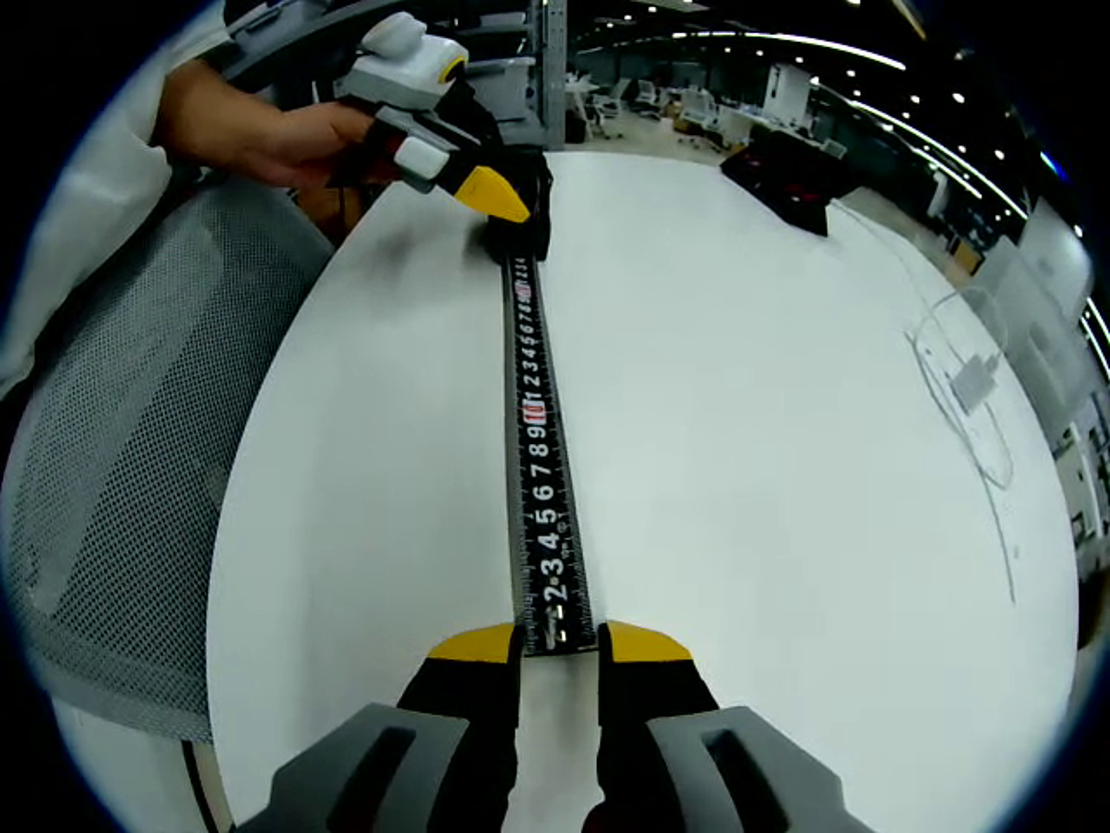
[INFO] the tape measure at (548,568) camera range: 5 in.
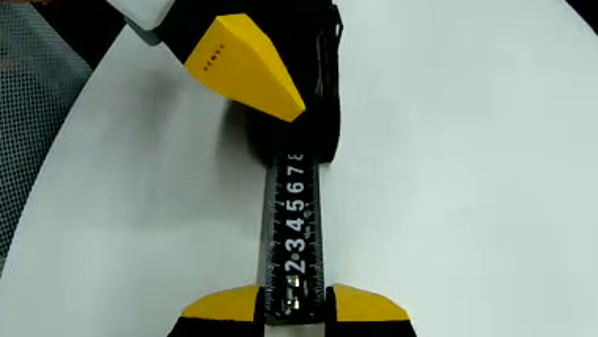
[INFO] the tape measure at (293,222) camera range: 5 in.
